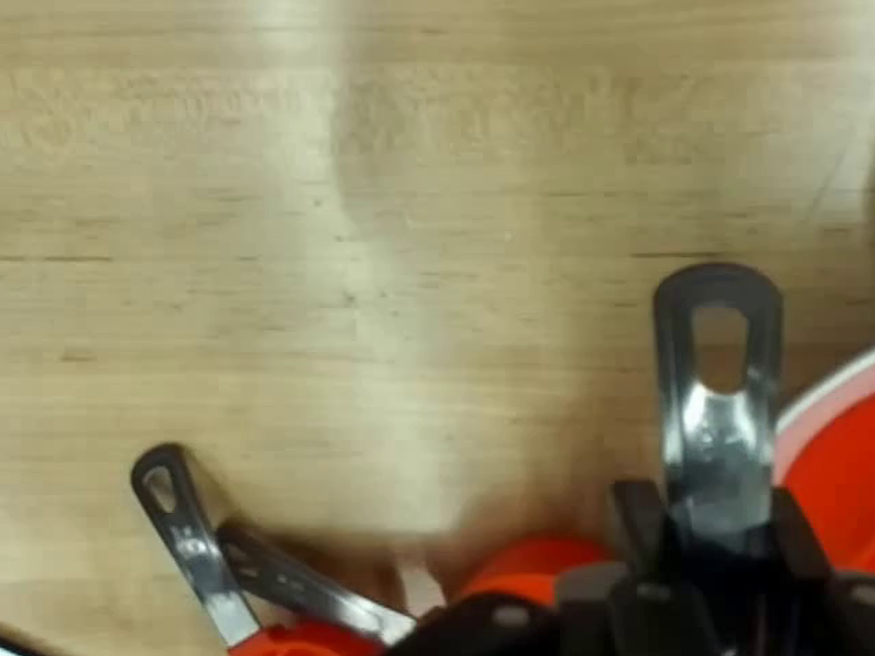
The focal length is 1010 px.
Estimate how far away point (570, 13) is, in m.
0.27
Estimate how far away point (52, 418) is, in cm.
31.1
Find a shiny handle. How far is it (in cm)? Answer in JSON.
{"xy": [163, 483], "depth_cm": 31.6}
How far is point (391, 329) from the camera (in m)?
0.30
